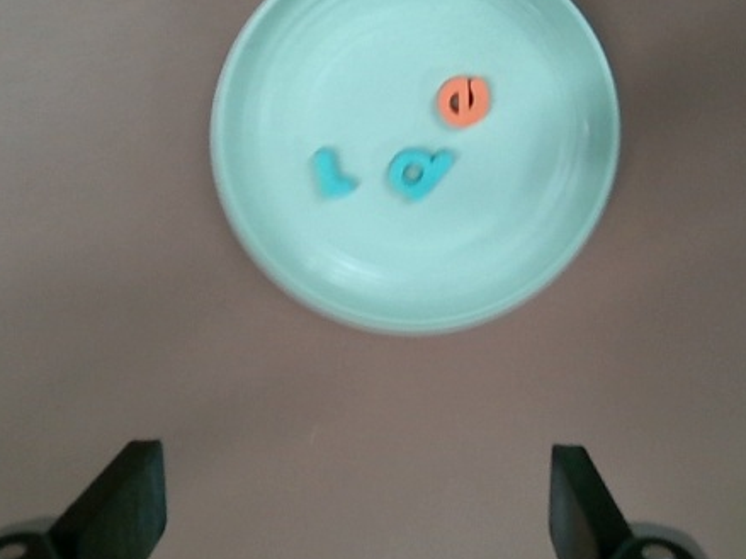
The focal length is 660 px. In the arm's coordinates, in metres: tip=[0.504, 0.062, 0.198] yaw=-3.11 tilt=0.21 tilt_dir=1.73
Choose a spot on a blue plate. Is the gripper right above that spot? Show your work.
Blue plate: at (405, 221)
Where the gripper would land: (371, 210)
Gap right in the picture ≈ 0.019 m
Gap up in the picture ≈ -0.008 m
Picture right, in the arm's axes = (cos(yaw), sin(yaw)) = (cos(-3.11), sin(-3.11)) = (-1.000, -0.032)
Picture up, in the arm's axes = (-sin(yaw), cos(yaw)) = (0.032, -1.000)
Move = gap right × picture right + gap up × picture up = 0.019 × (-1.000, -0.032) + (-0.008) × (0.032, -1.000) = (-0.019, 0.007) m
New position = tip + move = (0.504, 0.062) + (-0.019, 0.007) = (0.485, 0.069) m
Distance to move = √((-0.019)² + 0.007²) = 0.02025 m
Lined up (within 0.02 m)? 0.02025 ≥ 0.02, so no
